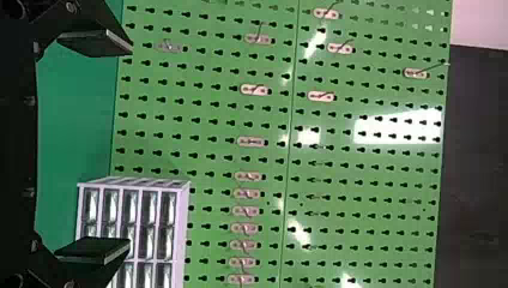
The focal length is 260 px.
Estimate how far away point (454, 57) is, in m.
0.867
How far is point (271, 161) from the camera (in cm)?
75.5
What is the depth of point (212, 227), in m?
0.738
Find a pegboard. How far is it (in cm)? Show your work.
Location: (343, 155)
Edge pixels: (114, 144), (441, 144)
Apparent size = 441 - 114 = 327 px
Real size: about 98.2 cm
Distance from the camera = focal length * real size / apparent size = 260 * 98.2 / 327 = 78.1 cm
